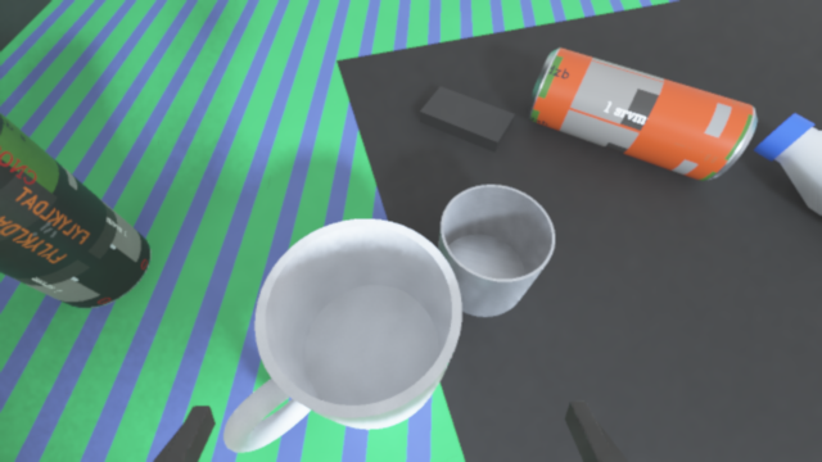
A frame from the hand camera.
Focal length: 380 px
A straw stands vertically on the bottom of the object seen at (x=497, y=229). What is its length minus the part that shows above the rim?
About 0.05m.
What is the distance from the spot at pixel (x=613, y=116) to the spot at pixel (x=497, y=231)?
About 0.11m.
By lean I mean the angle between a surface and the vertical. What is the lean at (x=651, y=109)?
About 49 deg.
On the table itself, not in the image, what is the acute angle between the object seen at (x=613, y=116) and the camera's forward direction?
About 62 deg.
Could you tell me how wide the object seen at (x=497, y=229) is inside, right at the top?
About 0.05m.
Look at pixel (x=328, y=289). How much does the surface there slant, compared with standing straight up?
About 2 deg.
